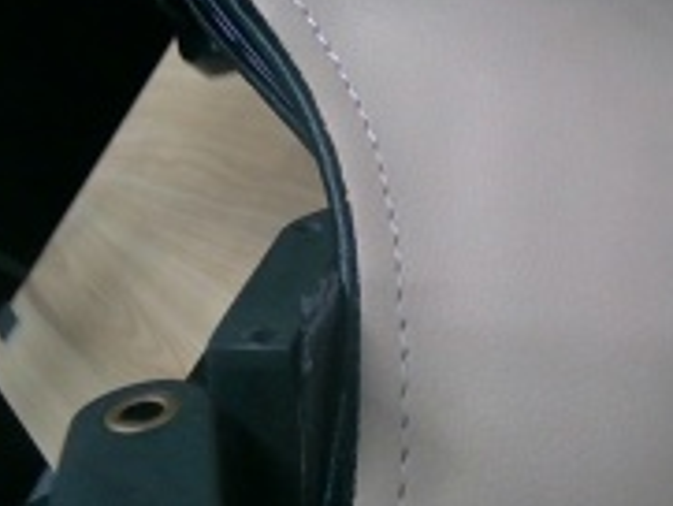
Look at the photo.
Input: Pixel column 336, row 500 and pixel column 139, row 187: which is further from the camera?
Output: Pixel column 139, row 187
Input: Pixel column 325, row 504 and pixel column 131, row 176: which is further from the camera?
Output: Pixel column 131, row 176
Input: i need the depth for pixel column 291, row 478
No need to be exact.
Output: Roughly 0.07 m
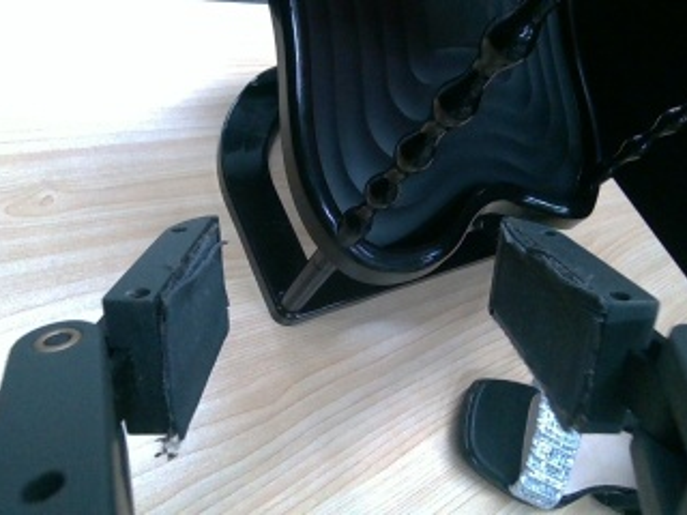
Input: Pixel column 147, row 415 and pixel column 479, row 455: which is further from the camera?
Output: Pixel column 479, row 455
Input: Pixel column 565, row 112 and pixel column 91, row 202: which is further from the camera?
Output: Pixel column 565, row 112
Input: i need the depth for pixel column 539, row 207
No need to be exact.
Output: Roughly 0.33 m
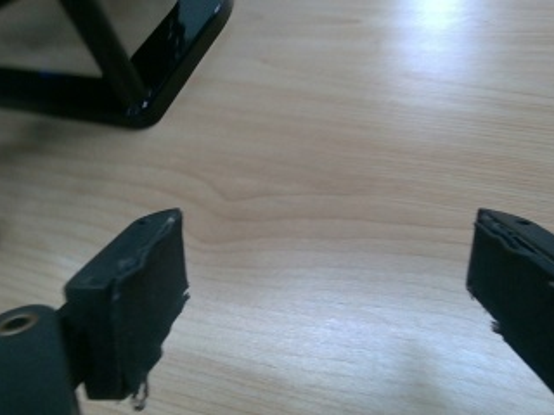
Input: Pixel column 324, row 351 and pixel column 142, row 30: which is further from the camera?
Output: Pixel column 142, row 30
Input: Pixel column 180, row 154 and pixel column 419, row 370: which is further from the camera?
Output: Pixel column 180, row 154
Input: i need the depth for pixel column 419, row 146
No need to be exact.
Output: Roughly 0.19 m
